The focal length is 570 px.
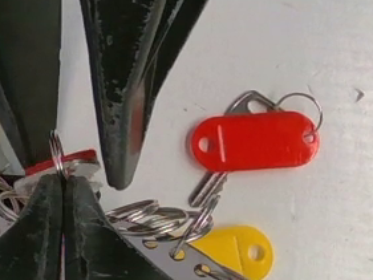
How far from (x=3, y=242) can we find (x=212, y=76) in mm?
157

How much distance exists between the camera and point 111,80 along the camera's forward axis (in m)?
0.130

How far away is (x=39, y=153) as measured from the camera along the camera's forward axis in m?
0.161

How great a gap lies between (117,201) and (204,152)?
0.129ft

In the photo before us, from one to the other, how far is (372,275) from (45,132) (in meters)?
0.139

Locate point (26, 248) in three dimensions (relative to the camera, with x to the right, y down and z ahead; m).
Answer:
(-0.027, 0.018, 0.093)

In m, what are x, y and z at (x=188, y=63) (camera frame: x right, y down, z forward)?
(-0.001, -0.032, 0.240)

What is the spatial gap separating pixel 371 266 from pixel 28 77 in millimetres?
152

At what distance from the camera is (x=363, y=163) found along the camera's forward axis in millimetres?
241

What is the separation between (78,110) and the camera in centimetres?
23.1

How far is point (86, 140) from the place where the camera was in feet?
0.750

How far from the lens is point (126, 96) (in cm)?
13.5

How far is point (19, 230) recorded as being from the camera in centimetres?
10.1

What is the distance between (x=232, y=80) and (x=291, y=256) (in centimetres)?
7.2

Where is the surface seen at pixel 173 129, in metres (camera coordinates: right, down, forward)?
(-0.006, -0.004, 0.234)

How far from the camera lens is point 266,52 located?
24.6 centimetres

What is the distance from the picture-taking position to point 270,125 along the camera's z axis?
0.232 m
